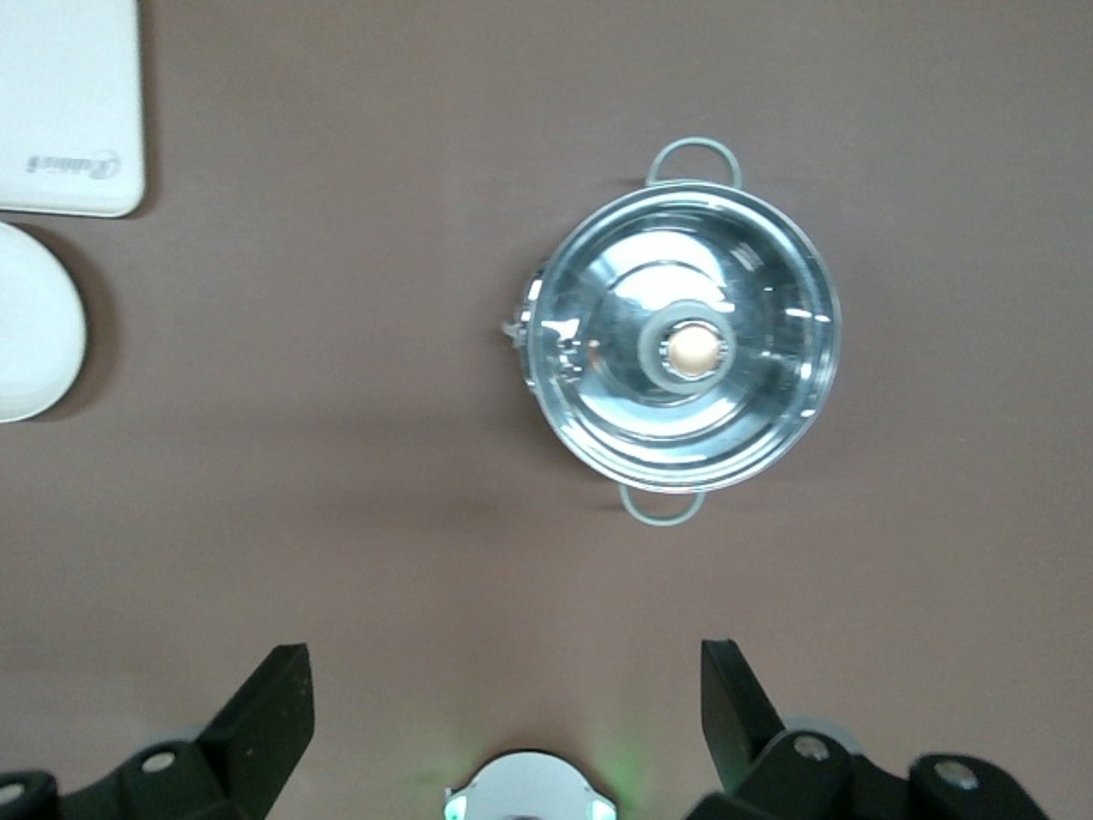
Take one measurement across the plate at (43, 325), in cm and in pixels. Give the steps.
Physical span ≈ 16.0 cm
Edges: (43, 246), (43, 410)
Span in the image = 410 − 246 = 164 px
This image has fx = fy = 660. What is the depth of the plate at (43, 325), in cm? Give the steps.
Depth = focal length × physical span ÷ span in the image = 660 × 16.0 ÷ 164 = 64.4 cm
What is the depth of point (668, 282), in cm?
60.3
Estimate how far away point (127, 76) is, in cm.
61.0
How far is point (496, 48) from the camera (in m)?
0.604
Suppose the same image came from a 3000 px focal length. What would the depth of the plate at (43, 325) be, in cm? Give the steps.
Depth = focal length × physical span ÷ span in the image = 3000 × 16.0 ÷ 164 = 292.7 cm
